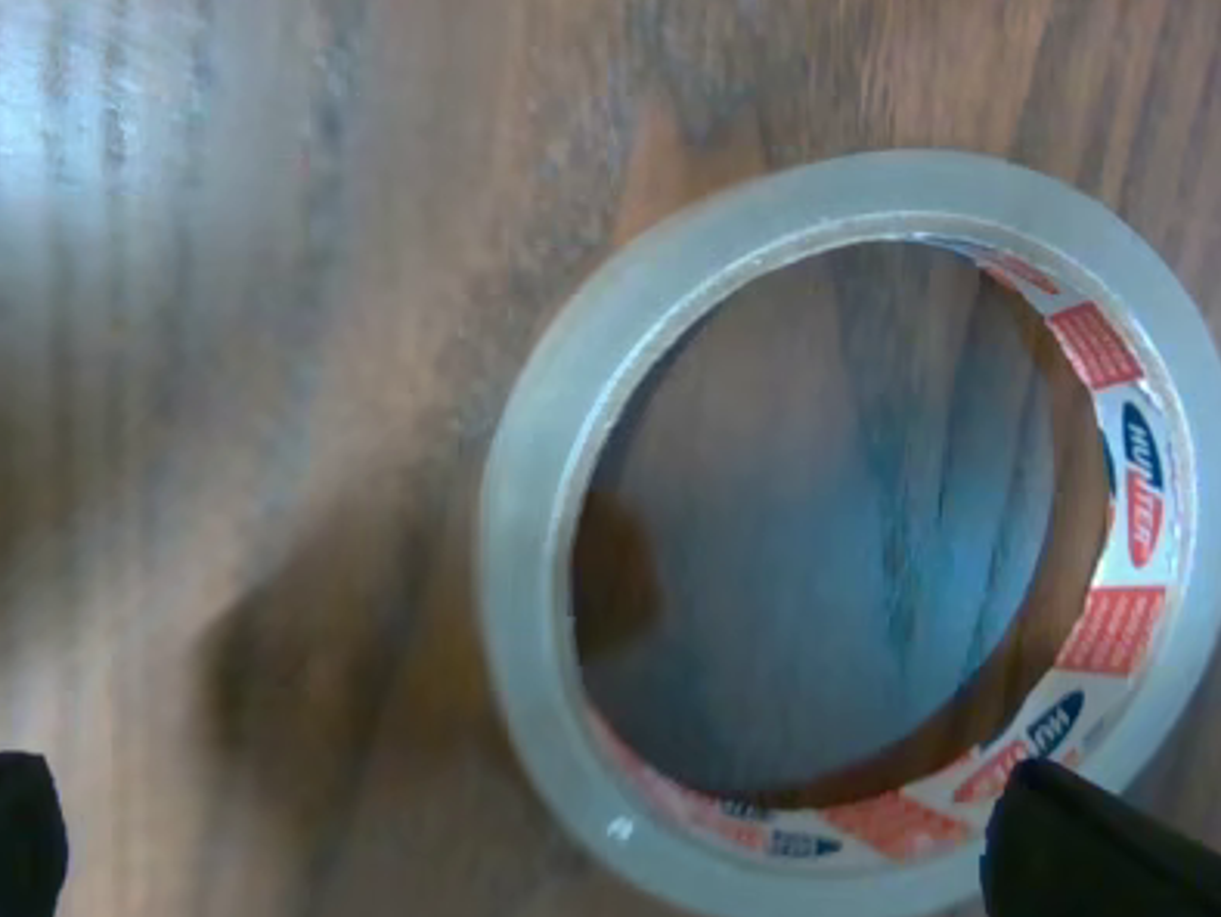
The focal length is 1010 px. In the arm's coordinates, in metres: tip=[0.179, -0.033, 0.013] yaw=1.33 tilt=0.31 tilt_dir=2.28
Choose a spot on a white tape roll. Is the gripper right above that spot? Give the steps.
White tape roll: at (863, 862)
Going straight down, the gripper lands at: (464, 681)
Offset right in the picture ≈ 0.049 m
Offset up in the picture ≈ -0.022 m
Picture right, in the arm's axes = (cos(yaw), sin(yaw)) = (cos(1.33), sin(1.33)) = (0.238, 0.971)
Picture up, in the arm's axes = (-sin(yaw), cos(yaw)) = (-0.971, 0.238)
Move = offset right × picture right + offset up × picture up = 0.049 × (0.238, 0.971) + (-0.022) × (-0.971, 0.238) = (0.033, 0.042) m
Target = tip + move = (0.179, -0.033) + (0.033, 0.042) = (0.212, 0.009) m
Length of the move = √(0.033² + 0.042²) = 0.053 m
Lined up (within 0.02 m)? 0.053 ≥ 0.02, so no
